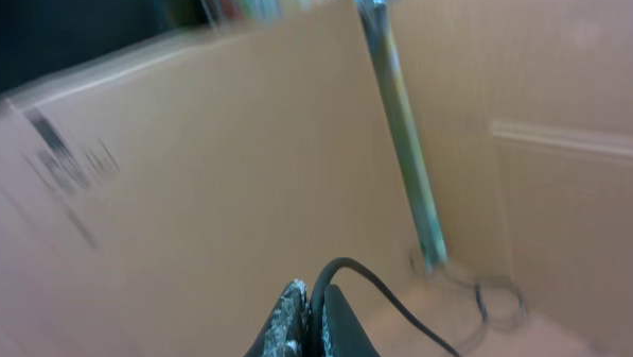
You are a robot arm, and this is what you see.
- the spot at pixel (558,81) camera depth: 47.1 cm.
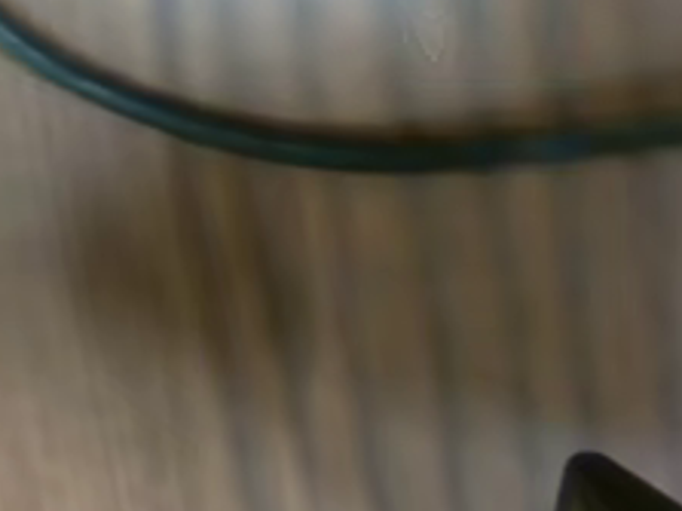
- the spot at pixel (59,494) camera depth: 17.2 cm.
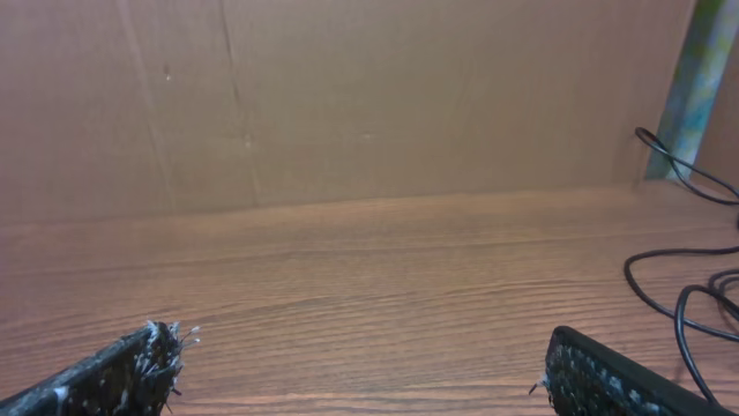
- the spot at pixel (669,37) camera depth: 55.0 cm.
